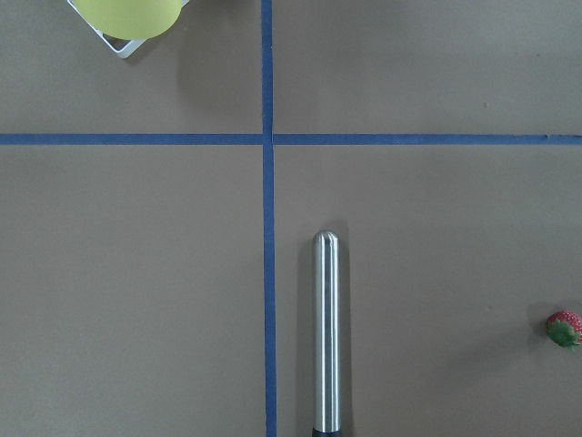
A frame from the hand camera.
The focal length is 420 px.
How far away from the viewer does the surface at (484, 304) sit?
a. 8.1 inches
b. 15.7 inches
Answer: b. 15.7 inches
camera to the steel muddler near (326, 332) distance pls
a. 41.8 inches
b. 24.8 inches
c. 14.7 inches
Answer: c. 14.7 inches
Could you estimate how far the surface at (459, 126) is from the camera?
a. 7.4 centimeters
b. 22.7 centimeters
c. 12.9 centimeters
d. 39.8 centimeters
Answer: d. 39.8 centimeters
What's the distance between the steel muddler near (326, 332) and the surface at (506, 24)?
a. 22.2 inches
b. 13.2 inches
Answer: b. 13.2 inches
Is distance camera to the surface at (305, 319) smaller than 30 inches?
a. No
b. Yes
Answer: b. Yes
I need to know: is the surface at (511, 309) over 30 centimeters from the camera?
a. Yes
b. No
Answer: a. Yes
